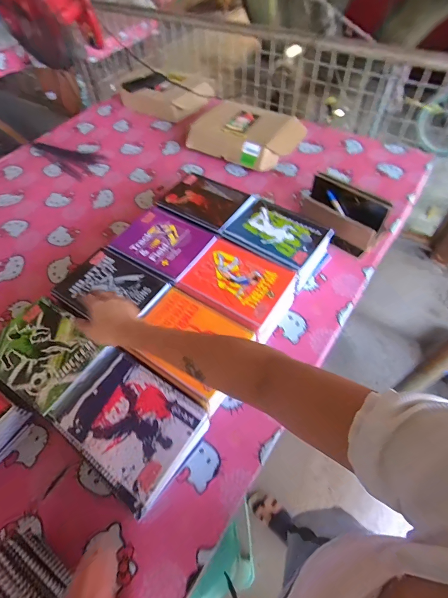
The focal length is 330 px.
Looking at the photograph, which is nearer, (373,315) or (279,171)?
(279,171)

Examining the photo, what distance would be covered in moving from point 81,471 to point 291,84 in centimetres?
136.2

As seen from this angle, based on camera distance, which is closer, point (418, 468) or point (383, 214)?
point (418, 468)

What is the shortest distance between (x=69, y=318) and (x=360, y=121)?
1.304 meters

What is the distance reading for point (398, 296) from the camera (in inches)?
60.56

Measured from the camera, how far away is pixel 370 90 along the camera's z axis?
1.141 m

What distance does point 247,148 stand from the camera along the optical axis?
3.223ft

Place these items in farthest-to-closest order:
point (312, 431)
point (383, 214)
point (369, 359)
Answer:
point (369, 359) > point (383, 214) > point (312, 431)

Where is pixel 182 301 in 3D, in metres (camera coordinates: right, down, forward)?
(-0.084, 0.003, 0.648)

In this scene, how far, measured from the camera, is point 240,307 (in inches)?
25.23

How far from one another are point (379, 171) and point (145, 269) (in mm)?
819

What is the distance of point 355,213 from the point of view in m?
0.797

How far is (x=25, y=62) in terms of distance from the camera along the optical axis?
187.5 centimetres

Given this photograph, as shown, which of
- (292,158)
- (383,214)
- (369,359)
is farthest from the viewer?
(369,359)

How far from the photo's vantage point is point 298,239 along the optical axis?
2.449 ft

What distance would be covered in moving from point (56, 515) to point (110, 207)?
2.492ft

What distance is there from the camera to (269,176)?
99.2 cm

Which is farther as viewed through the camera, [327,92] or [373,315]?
[373,315]

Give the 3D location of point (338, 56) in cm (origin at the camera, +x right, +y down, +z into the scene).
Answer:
(36.9, -78.5, 104.4)

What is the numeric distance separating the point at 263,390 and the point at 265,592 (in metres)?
1.175

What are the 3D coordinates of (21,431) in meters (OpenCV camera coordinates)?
(-0.376, 0.245, 0.599)

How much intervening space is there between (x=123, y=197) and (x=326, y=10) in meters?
0.862

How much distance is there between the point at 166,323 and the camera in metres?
0.620
